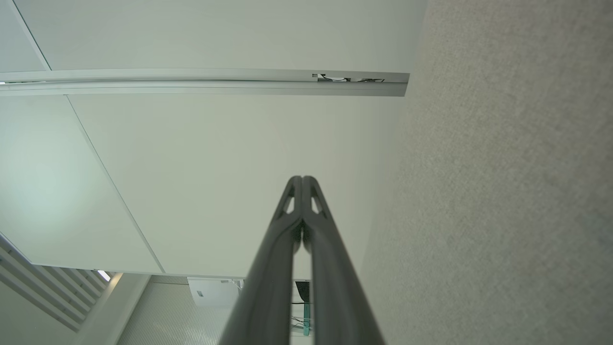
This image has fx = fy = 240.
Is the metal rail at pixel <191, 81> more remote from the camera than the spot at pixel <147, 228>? No.
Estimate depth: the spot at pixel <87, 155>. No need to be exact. 80 cm.
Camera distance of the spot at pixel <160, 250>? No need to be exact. 114 cm.
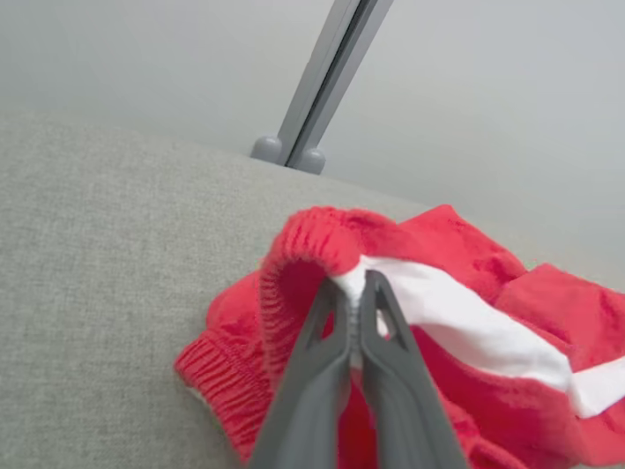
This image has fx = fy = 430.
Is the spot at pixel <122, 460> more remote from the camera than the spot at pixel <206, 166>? No.
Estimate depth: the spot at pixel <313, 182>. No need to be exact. 36 cm.
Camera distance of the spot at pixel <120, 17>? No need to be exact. 51 cm.
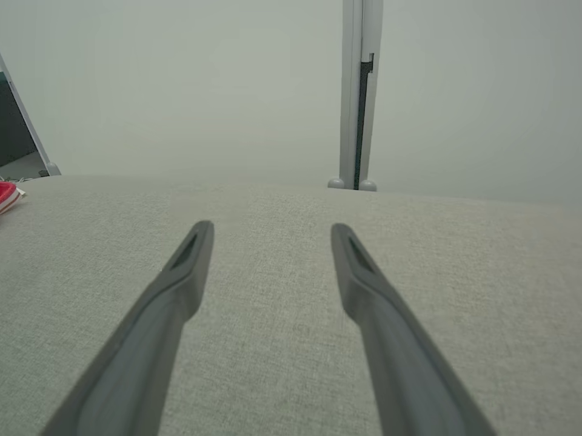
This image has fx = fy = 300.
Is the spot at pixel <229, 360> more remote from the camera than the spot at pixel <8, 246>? No.
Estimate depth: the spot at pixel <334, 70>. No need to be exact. 58 cm.
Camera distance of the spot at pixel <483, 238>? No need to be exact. 29 cm.
